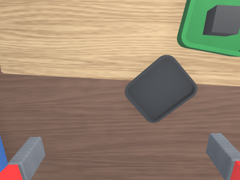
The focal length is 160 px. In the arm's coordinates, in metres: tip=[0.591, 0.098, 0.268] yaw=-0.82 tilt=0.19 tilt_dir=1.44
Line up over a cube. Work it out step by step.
Cube: at (222, 20)
Spot straight below the gripper: (137, 80)
Gap right in the image ≈ 0.143 m
Gap up in the image ≈ 0.106 m
Image right, in the arm's axes = (cos(yaw), sin(yaw)) = (cos(-0.82), sin(-0.82)) = (0.682, -0.731)
Image up, in the arm's axes = (-sin(yaw), cos(yaw)) = (0.731, 0.682)
Move = gap right * image right + gap up * image up = 0.143 * (0.682, -0.731) + 0.106 * (0.731, 0.682) = (0.175, -0.032) m
New position = tip + move = (0.591, 0.098) + (0.175, -0.032) = (0.766, 0.066) m
Length of the move = sqrt(0.175^2 + (-0.032)^2) = 0.178 m
Already lined up (within 0.02 m)? 0.178 >= 0.02, so no
